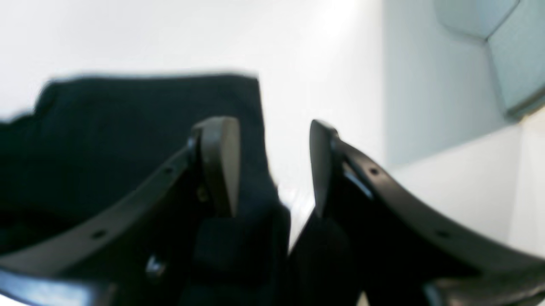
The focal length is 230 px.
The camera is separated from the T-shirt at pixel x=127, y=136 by 20.4 cm.
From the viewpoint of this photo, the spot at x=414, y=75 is 25.9 cm away.
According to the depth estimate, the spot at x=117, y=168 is 19.4 cm from the camera.
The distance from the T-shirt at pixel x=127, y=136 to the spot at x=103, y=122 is 2.6 cm.
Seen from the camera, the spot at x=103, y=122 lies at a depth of 20.6 cm.
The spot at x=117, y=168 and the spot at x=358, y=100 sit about 23.2 cm from each other.
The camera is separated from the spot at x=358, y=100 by 24.0 cm.
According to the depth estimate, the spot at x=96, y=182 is 18.9 cm from the camera.
